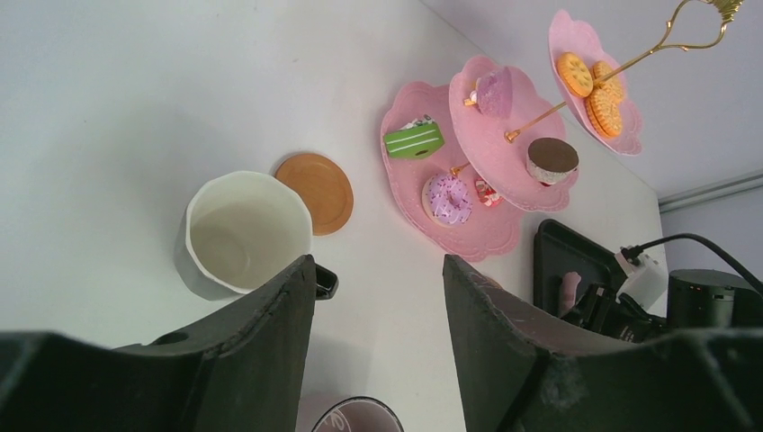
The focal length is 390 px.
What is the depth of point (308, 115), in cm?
43.5
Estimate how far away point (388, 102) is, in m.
0.509
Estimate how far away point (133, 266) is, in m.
0.304
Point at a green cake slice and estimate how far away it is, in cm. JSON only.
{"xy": [411, 143], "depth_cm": 46.2}
